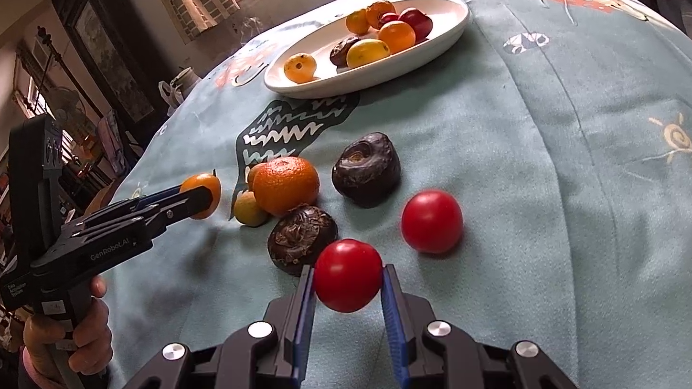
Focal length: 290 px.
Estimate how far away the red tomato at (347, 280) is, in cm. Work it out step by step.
Actual size ≈ 2.9 cm
Endpoints: (347, 239), (347, 312)
Apparent size = 312 − 239 = 73 px
Distance from the camera = focal length × actual size / apparent size = 290 × 2.9 / 73 = 11.5 cm
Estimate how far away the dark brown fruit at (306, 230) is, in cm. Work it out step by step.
Actual size ≈ 4.2 cm
Endpoints: (275, 265), (324, 211)
Apparent size = √((324 − 275)² + (265 − 211)²) = 73 px
Distance from the camera = focal length × actual size / apparent size = 290 × 4.2 / 73 = 16.7 cm
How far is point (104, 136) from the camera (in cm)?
148.6
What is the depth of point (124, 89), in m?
1.299
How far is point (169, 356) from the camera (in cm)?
5.8
